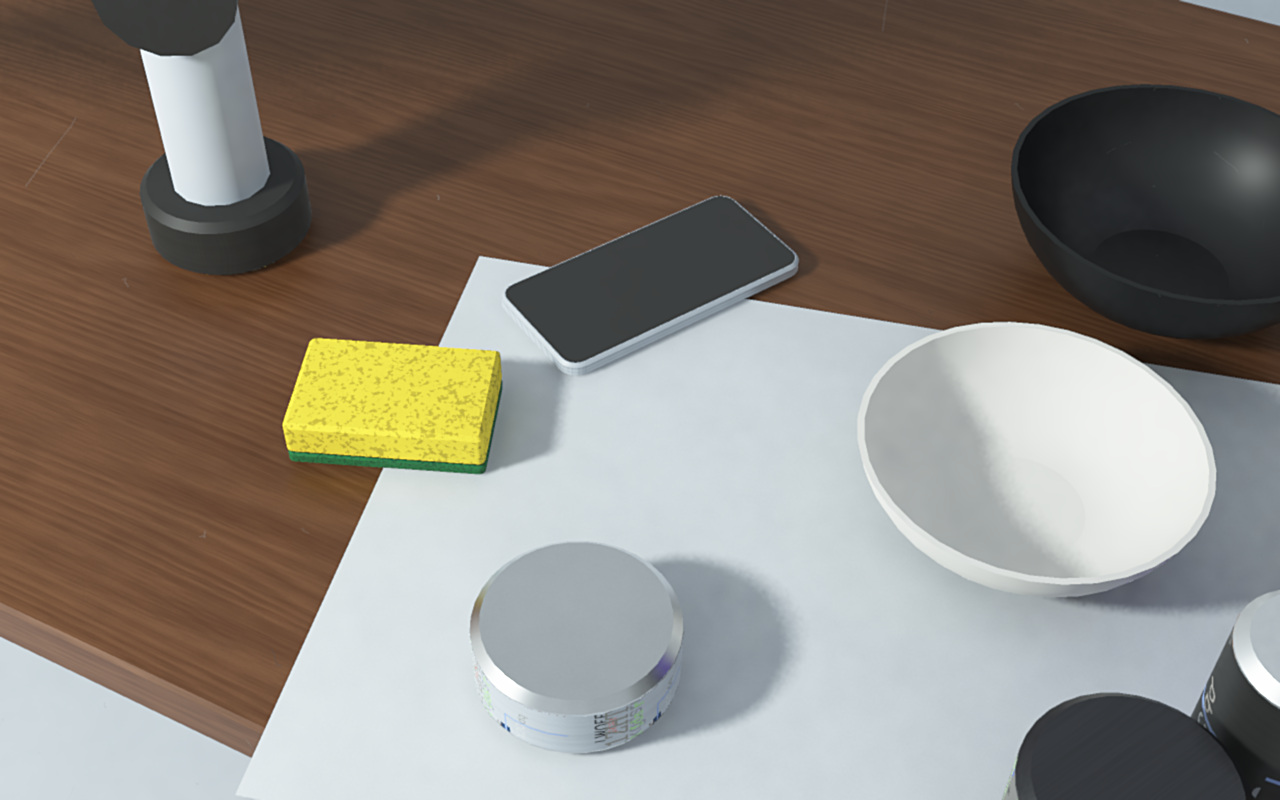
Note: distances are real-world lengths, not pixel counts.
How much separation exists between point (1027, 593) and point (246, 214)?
0.425 m

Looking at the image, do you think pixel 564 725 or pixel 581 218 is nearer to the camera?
pixel 564 725

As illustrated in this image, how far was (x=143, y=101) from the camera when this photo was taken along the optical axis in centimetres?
92.6

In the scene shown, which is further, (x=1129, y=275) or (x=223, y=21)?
(x=1129, y=275)

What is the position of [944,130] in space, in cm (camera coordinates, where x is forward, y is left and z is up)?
(91.8, -17.6, 15.6)

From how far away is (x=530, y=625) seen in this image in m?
0.626

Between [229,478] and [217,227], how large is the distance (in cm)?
14.4

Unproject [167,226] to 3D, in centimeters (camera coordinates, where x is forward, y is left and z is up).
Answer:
(80.0, 23.8, 8.7)

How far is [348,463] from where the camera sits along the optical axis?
72.8cm

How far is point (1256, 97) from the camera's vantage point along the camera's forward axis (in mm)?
945

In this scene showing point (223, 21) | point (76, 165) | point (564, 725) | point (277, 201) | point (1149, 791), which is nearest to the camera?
point (1149, 791)

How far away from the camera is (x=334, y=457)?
72.6 cm

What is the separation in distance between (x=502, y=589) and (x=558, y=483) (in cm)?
9.6

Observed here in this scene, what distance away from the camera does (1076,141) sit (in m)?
0.849

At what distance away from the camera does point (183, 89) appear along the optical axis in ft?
2.477

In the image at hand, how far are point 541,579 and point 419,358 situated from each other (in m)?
0.152

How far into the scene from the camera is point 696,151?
900mm
